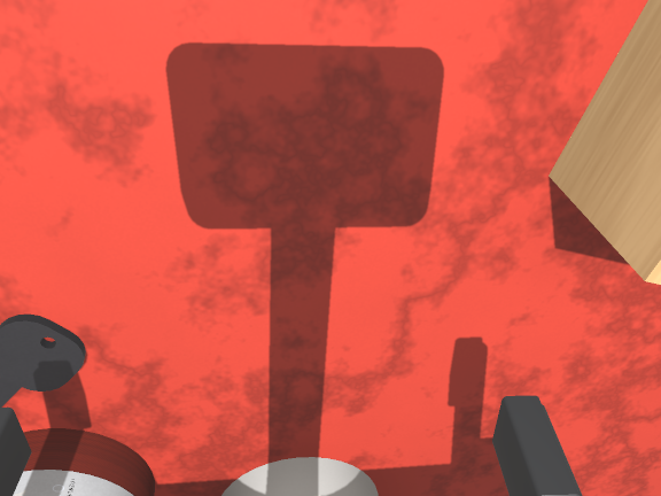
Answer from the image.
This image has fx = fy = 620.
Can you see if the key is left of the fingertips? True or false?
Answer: true
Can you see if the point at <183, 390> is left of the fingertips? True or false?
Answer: true
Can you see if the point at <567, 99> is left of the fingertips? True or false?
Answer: false
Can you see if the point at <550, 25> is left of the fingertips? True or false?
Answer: false
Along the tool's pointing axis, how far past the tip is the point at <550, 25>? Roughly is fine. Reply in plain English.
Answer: Still 2 in.
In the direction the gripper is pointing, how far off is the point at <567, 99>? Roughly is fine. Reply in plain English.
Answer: Roughly 2 in ahead of the tips.
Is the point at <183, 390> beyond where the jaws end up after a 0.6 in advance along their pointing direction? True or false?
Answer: true
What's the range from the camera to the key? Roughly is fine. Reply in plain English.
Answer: The depth is 7 in.
